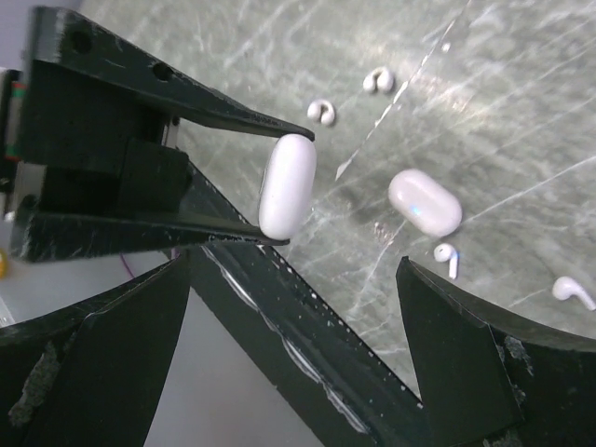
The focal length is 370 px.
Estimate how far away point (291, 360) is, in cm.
39.5
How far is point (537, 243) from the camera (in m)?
0.288
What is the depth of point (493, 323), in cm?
8.1
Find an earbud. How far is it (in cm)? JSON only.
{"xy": [445, 253], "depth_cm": 31.0}
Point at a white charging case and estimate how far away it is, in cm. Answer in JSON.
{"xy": [416, 196], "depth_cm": 30.7}
